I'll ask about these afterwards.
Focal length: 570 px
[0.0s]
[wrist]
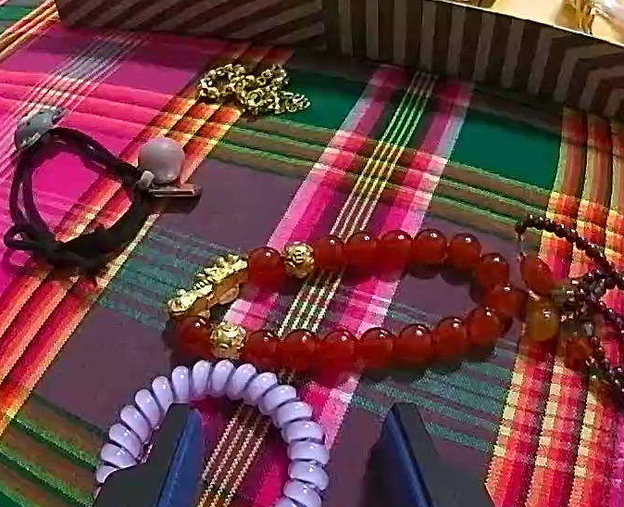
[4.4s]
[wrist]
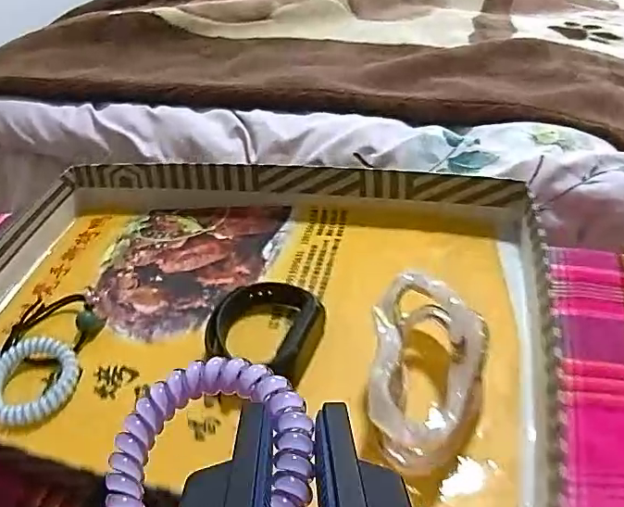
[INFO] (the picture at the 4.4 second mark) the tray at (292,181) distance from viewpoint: 37.3 centimeters.
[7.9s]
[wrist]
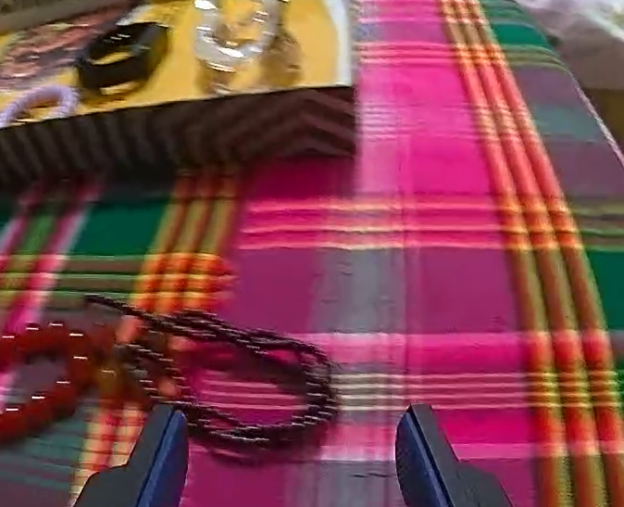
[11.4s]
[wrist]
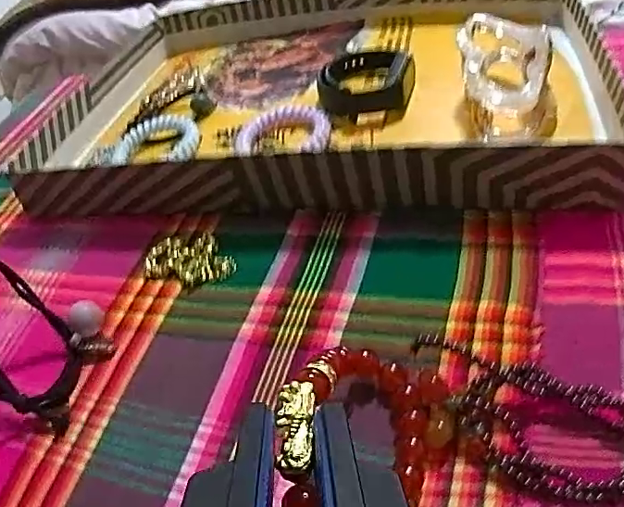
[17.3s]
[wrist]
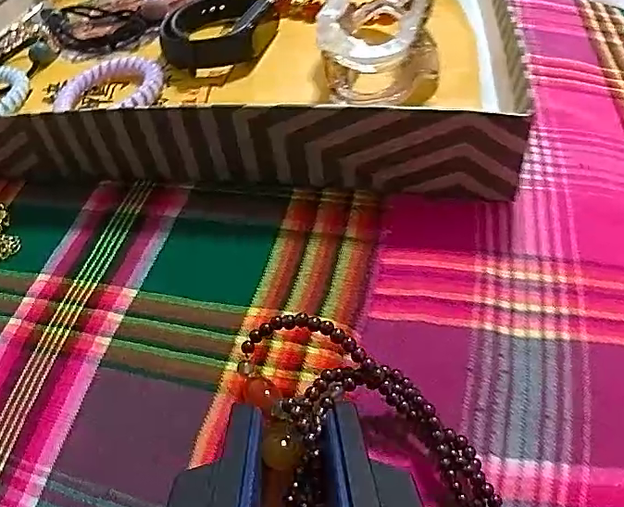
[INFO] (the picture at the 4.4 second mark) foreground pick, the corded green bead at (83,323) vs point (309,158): The corded green bead at (83,323).
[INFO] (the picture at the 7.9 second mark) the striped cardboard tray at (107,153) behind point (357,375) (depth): 6.9 centimeters.
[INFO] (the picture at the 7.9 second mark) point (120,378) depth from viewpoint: 16.6 centimeters.
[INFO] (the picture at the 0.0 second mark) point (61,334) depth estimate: 14.6 centimeters.
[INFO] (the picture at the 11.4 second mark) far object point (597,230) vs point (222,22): Point (222,22).
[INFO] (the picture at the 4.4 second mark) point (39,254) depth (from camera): 36.9 centimeters.
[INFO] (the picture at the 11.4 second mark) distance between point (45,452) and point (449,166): 19.3 centimeters.
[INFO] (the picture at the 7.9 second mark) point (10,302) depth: 19.5 centimeters.
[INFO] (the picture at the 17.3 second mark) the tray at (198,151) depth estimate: 18.8 centimeters.
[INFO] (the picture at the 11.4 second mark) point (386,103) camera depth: 29.5 centimeters.
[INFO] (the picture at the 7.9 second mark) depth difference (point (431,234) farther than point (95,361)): 3.5 centimeters.
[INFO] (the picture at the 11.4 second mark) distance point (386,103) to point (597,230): 13.1 centimeters.
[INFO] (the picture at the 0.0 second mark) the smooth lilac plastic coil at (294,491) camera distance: 11.2 centimeters.
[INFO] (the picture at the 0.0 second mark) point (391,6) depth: 19.9 centimeters.
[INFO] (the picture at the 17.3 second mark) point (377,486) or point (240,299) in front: Point (377,486).
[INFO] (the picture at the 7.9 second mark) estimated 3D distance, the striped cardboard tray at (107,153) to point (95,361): 10.4 centimeters.
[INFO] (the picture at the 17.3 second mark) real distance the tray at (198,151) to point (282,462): 11.0 centimeters.
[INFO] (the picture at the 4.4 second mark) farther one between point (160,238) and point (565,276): Point (160,238).
